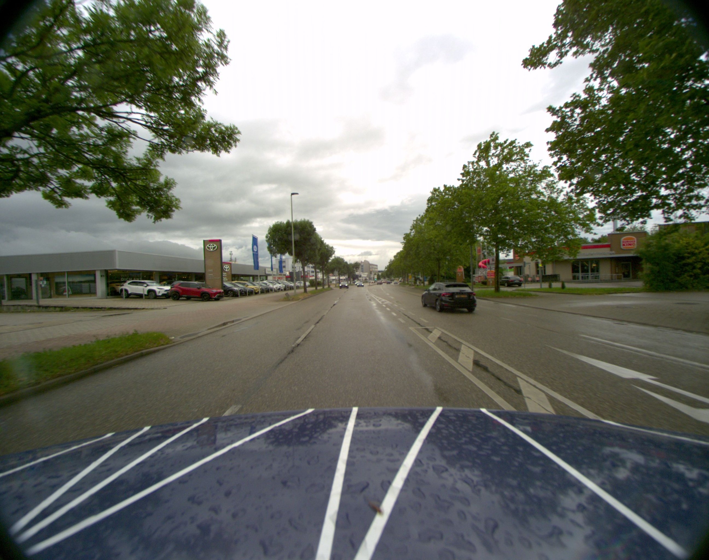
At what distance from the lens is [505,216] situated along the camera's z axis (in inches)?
793

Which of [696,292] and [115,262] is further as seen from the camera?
[115,262]

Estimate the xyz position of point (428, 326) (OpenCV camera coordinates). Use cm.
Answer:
(260, 156, 897)

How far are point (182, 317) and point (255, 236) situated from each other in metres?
18.9

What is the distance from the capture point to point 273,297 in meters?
26.0

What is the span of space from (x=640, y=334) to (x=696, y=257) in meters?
16.6

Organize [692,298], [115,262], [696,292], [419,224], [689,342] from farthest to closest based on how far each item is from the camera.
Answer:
1. [419,224]
2. [115,262]
3. [696,292]
4. [692,298]
5. [689,342]

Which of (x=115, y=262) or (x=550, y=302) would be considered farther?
(x=115, y=262)

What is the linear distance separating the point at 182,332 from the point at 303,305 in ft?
30.5

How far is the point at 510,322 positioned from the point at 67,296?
109 ft

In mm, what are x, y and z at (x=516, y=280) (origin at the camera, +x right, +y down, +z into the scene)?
(20827, -316, 32213)

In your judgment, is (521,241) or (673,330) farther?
(521,241)

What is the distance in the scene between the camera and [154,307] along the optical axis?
1654 cm

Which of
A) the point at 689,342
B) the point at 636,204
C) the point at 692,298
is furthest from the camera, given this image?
the point at 692,298

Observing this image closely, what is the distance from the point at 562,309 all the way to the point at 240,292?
84.1 ft

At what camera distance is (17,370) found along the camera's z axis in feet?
14.5

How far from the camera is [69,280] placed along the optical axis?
20929 millimetres

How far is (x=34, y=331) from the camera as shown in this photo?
30.1 feet

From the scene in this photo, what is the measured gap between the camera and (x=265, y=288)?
105 feet

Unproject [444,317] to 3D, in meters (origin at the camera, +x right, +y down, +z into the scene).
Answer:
(3.88, 1.52, 10.94)

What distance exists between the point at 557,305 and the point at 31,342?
73.3ft

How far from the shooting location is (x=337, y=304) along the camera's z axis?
17.8 metres

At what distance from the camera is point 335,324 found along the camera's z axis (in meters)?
9.76
